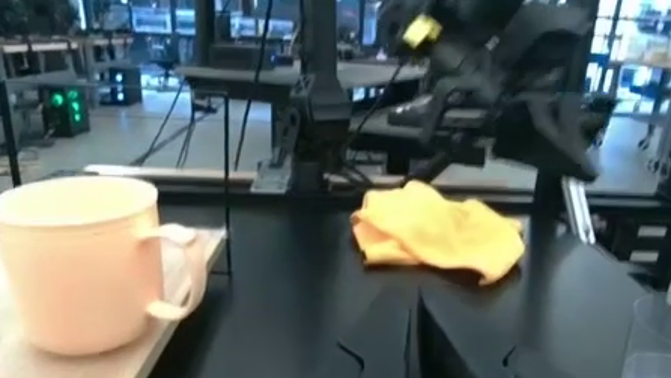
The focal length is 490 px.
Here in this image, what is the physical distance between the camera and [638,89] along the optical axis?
414.2cm

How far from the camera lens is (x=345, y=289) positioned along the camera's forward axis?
45.9cm

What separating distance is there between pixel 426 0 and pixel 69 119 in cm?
401.9

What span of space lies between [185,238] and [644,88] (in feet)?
15.82

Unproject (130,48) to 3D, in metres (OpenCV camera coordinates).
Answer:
(-1.809, -1.231, 4.525)

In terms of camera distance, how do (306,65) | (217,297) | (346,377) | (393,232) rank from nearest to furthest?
(346,377)
(217,297)
(393,232)
(306,65)

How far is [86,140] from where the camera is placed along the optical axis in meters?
3.75

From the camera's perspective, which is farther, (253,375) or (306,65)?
(306,65)

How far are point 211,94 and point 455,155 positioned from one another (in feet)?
2.11

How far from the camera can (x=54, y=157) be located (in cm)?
332.3

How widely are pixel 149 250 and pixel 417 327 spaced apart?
0.751ft

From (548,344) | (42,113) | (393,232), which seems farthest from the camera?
(42,113)

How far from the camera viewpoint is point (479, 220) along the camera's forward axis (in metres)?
0.56

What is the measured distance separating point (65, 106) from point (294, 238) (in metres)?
3.88

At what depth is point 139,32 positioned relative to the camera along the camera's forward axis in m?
4.51

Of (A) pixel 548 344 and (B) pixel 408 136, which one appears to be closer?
(A) pixel 548 344

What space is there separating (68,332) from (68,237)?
0.195ft

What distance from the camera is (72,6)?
4.28 metres

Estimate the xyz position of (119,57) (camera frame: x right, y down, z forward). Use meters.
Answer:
(-1.905, -1.152, 4.531)

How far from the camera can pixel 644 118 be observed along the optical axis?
13.614 feet

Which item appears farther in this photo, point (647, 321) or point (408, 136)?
point (408, 136)

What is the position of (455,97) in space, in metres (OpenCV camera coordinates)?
(0.092, -0.070, 0.374)

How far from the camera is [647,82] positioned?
408.4cm
